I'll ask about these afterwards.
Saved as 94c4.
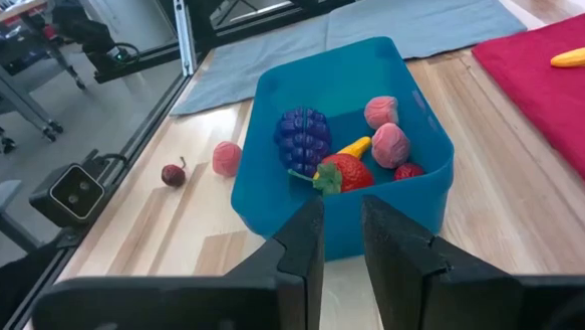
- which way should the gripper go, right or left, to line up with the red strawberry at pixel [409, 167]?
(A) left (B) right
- B
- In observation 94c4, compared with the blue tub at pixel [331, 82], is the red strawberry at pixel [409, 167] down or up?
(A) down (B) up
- A
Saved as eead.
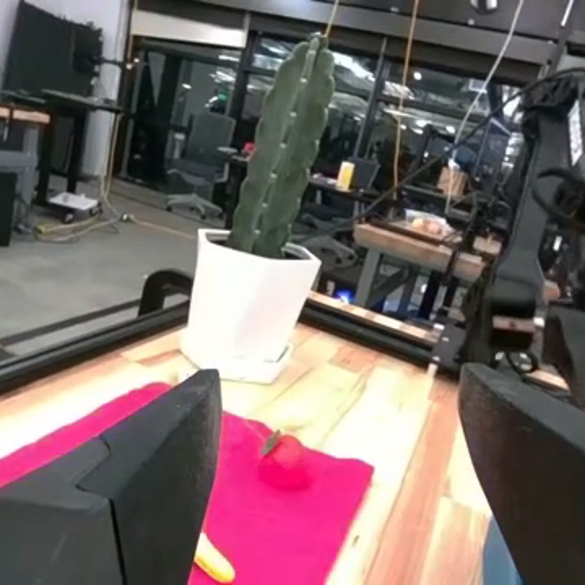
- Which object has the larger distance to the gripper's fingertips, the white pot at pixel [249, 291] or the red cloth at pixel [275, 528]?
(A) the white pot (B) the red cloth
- A
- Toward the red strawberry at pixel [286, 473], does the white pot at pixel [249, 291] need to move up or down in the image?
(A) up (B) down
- B
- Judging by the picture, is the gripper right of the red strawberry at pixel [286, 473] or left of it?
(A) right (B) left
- A
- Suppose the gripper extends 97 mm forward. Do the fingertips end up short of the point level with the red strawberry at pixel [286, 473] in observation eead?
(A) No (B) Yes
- B
